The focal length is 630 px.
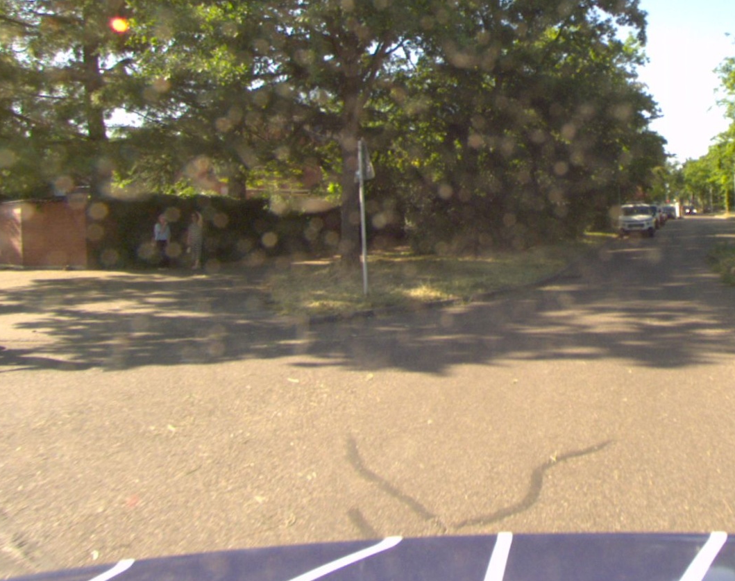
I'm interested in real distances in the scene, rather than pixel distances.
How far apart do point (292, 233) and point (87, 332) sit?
1462 centimetres

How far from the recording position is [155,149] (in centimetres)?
1627

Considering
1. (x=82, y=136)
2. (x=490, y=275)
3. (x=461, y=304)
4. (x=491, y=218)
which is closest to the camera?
(x=461, y=304)

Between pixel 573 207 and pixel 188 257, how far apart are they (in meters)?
15.1

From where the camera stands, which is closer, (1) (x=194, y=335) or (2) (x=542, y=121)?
(1) (x=194, y=335)

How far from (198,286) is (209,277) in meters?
1.68

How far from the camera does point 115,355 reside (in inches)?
367

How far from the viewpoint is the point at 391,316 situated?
1032 cm

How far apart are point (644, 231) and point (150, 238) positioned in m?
22.0

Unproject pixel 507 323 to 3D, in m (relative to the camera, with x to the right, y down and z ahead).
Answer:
(2.15, 0.49, 9.34)

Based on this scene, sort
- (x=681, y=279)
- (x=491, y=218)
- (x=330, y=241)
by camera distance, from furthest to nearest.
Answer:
(x=330, y=241) → (x=491, y=218) → (x=681, y=279)

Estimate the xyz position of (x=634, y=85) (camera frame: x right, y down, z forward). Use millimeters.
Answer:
(13246, -10059, 28476)

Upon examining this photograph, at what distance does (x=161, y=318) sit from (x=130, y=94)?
621cm

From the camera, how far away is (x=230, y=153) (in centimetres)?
1740

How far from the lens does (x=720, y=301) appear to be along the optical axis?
916 cm

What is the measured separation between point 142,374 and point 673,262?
13289mm

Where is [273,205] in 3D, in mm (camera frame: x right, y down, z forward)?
(-3457, -3422, 26279)

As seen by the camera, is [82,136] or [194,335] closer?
[194,335]

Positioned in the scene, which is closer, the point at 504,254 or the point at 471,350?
the point at 471,350

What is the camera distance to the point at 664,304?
926cm

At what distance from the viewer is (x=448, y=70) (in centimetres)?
1603

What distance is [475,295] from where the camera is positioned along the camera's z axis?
11726mm

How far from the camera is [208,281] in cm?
1681
